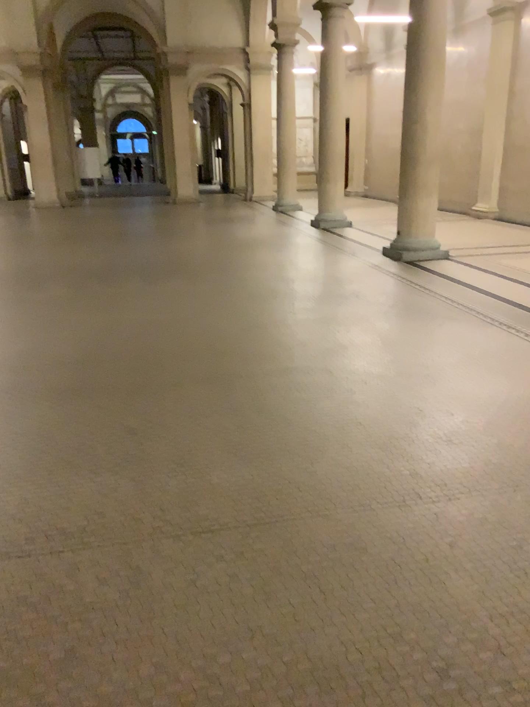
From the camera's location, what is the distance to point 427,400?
3.62m

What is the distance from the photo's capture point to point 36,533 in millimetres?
2408

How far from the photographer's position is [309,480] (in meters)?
2.76

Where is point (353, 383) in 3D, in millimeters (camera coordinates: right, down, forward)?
(594, 253, 3891)

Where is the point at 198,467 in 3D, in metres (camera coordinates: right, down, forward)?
(-0.32, 0.60, 2.91)

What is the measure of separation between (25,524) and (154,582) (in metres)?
0.71

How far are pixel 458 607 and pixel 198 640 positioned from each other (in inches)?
34.2

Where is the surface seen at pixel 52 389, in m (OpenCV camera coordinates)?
(-1.41, 0.29, 3.92)

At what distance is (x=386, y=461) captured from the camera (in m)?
2.91

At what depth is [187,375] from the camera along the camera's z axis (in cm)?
411

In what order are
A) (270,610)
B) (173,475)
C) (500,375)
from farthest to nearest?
(500,375)
(173,475)
(270,610)

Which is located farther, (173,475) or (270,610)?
(173,475)

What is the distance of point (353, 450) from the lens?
9.94 ft

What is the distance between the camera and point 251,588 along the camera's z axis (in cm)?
208

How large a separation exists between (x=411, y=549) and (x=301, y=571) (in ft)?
1.47

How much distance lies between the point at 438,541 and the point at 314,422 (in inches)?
46.0

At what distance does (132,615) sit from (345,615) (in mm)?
710

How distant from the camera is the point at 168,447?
311 centimetres

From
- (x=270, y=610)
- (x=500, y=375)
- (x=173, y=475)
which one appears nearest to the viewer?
(x=270, y=610)

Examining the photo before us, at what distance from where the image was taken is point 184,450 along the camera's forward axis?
10.1 feet

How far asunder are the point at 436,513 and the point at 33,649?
1.61 m
